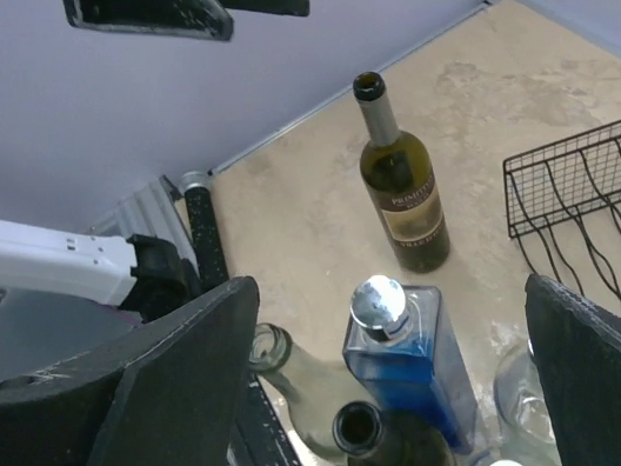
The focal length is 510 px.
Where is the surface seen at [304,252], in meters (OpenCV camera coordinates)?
(-0.006, 0.027, 0.735)

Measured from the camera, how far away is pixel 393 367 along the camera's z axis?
12.68 inches

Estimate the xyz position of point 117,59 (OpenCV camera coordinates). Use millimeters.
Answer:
(-267, -244, 761)

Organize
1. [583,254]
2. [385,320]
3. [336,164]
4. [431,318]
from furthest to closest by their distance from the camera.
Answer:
[336,164]
[583,254]
[431,318]
[385,320]

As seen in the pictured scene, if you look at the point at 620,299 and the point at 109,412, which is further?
the point at 620,299

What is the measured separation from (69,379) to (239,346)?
0.059m

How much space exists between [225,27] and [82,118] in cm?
59.4

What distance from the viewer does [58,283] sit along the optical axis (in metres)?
0.568

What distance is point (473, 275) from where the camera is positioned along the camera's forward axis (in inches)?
24.39

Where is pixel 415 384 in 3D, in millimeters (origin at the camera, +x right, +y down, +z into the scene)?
(68, 98, 326)

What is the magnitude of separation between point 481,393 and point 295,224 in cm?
36.2

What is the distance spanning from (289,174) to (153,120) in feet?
0.749

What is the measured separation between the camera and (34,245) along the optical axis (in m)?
0.545

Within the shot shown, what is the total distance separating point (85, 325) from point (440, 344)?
61.5 cm

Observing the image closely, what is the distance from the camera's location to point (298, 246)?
744 millimetres

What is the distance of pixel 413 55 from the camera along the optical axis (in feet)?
2.911

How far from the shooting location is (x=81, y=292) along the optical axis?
586 millimetres

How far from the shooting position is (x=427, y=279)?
64.1 cm

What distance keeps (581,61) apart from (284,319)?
60.2 cm

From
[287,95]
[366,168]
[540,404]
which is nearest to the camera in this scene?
[540,404]

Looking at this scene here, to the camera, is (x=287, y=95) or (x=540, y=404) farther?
(x=287, y=95)

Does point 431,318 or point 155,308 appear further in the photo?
point 155,308

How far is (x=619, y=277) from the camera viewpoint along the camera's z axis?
550mm
